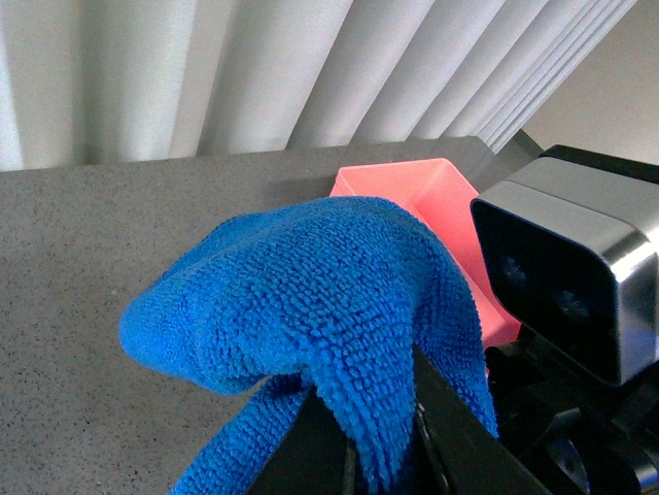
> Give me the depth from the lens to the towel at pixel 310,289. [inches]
I'd say 3.0 in.
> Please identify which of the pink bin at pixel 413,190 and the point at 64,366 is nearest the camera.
Looks like the point at 64,366.
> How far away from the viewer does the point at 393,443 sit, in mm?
Looks like 66 mm.
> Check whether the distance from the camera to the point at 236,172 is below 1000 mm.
Yes.
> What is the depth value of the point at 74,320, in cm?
Around 37.7 cm.
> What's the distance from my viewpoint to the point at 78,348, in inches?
I'd estimate 14.3 in.
